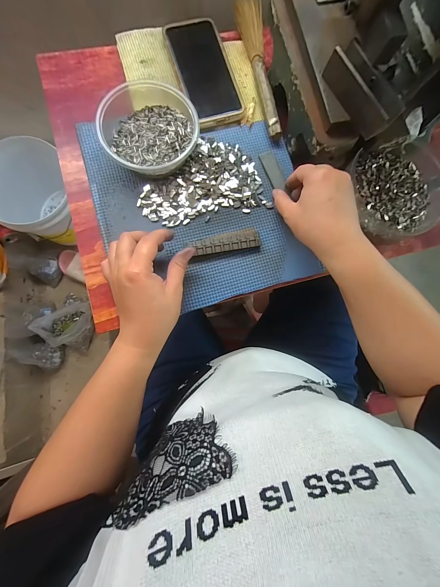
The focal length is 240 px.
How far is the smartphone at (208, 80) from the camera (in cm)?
33.0
